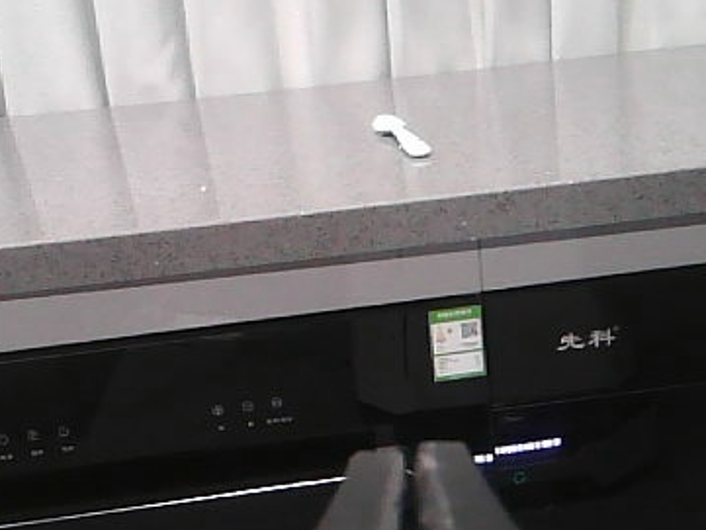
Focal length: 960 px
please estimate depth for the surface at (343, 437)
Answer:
0.83 meters.
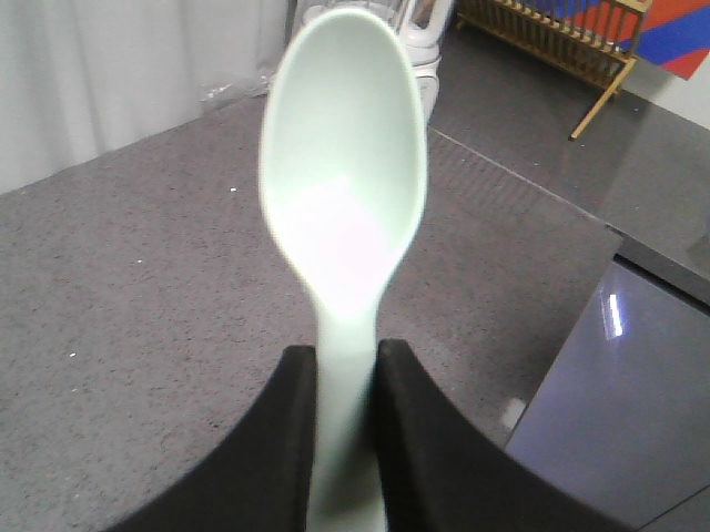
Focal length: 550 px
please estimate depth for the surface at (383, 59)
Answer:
0.14 meters.
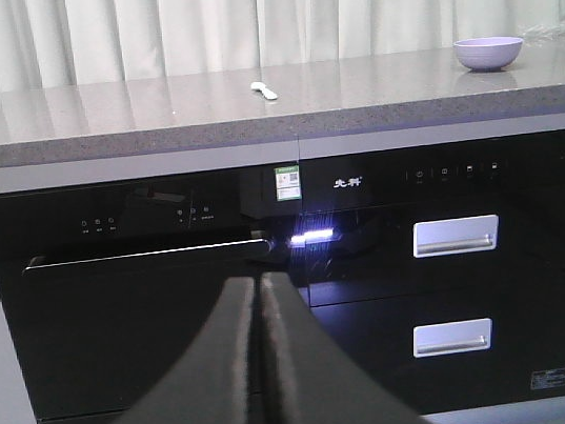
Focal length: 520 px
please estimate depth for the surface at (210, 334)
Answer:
0.09 meters.
